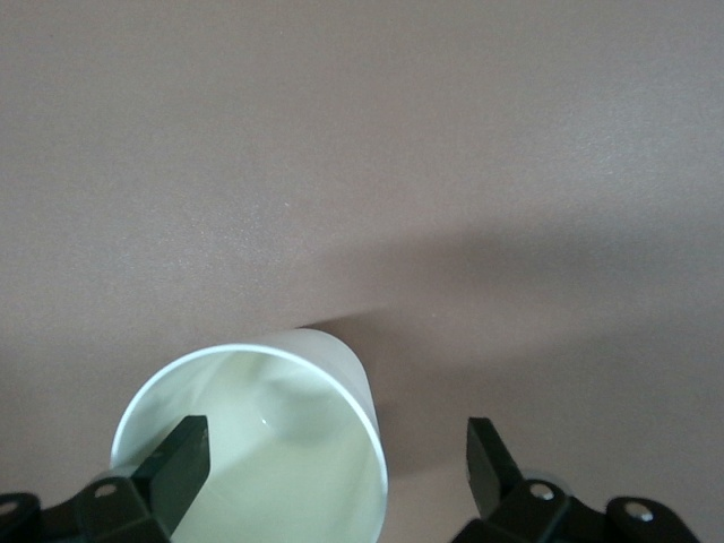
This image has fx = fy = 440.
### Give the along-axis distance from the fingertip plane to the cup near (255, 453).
Around 0.017 m.

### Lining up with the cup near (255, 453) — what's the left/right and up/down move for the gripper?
0.036 m to the left, 0.013 m down.

